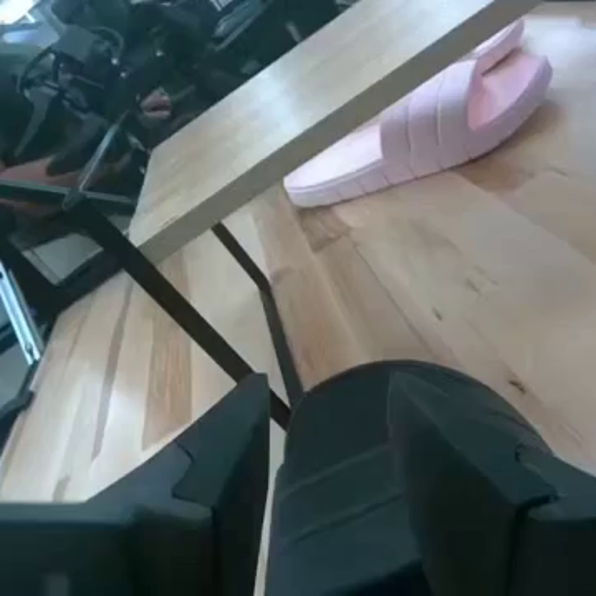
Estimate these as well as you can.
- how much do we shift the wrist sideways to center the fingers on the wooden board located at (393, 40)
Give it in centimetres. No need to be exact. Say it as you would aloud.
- Right by four centimetres.
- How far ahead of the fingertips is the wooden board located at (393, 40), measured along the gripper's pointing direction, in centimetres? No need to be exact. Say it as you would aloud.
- Eighteen centimetres.
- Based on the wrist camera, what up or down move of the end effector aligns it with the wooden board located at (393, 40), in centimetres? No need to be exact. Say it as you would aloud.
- Up by eight centimetres.
